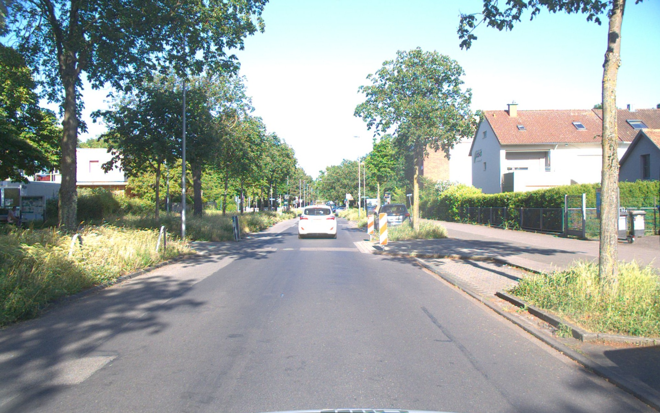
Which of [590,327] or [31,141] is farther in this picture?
[31,141]

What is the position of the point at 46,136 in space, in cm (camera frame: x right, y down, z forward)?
(-1470, -324, 2824)

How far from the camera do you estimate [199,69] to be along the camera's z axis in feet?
56.3

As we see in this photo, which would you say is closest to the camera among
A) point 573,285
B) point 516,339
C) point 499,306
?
point 516,339

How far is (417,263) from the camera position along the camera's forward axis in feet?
49.8

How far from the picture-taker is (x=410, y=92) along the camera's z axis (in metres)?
26.7

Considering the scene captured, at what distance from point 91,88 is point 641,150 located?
2327 centimetres

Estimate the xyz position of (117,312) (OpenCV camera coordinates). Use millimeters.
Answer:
(-3229, 1548, 8235)

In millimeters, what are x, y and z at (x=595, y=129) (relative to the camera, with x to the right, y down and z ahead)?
(21578, -5846, 46089)

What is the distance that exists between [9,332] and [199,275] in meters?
5.66

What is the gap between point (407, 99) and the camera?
24586 millimetres

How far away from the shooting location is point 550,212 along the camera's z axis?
24.1 meters

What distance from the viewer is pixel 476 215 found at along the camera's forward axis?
1403 inches

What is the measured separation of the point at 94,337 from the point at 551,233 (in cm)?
2002

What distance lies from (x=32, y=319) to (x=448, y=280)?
7.73m

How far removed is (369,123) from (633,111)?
3403 centimetres

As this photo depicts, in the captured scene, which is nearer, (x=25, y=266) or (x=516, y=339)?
(x=516, y=339)

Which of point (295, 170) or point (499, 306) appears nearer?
point (499, 306)

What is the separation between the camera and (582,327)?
21.8 feet

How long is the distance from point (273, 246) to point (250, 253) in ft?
9.65

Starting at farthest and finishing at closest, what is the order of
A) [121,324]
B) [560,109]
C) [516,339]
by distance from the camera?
[560,109] > [121,324] > [516,339]

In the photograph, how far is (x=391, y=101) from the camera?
81.5 feet

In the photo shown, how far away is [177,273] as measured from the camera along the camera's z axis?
1294 cm
